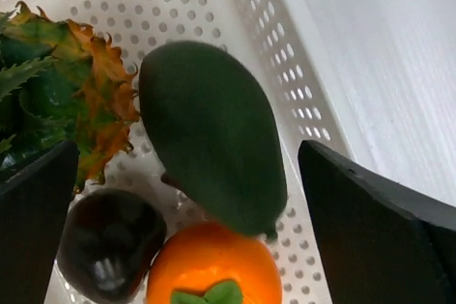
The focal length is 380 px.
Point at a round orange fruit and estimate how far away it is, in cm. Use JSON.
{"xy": [207, 255], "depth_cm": 20.4}
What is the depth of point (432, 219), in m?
0.074
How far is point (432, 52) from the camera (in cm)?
24.8
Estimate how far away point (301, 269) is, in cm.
25.6
